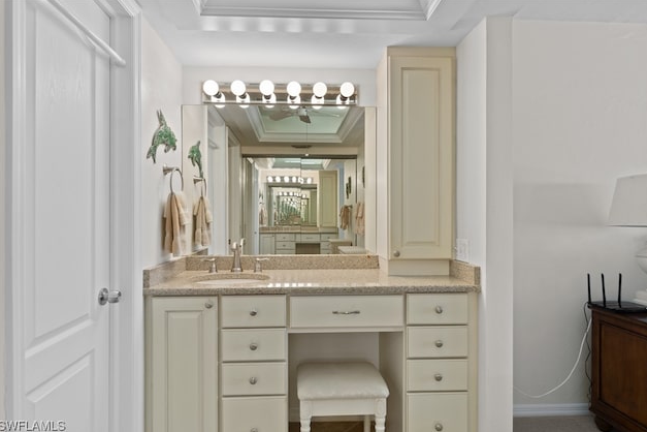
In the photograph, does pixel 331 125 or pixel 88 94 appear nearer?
pixel 88 94

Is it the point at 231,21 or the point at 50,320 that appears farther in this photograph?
the point at 231,21

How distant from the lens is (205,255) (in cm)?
289

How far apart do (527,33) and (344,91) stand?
3.87ft

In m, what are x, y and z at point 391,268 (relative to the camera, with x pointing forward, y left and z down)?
(2.64, -0.39, 0.30)

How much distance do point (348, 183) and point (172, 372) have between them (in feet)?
5.16

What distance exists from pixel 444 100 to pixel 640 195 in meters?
1.17

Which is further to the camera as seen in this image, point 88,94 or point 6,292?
point 88,94

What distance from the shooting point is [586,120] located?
9.25 feet

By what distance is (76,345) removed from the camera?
166 cm

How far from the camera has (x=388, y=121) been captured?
2.56m

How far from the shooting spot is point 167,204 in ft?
8.04

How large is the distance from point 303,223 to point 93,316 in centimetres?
150

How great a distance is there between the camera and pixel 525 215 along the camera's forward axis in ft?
9.17

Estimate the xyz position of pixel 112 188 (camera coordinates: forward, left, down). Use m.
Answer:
(1.96, 0.91, -0.12)

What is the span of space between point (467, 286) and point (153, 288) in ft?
5.05

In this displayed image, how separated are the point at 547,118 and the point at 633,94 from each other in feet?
1.85

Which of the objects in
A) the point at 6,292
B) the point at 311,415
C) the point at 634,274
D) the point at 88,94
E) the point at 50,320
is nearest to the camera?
the point at 6,292

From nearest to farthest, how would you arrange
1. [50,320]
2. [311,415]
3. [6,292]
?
[6,292], [50,320], [311,415]

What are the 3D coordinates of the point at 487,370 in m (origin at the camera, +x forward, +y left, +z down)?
(2.20, -0.79, 0.74)

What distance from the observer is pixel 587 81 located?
282cm

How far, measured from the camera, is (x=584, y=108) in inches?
111

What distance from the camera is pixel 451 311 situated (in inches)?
90.1
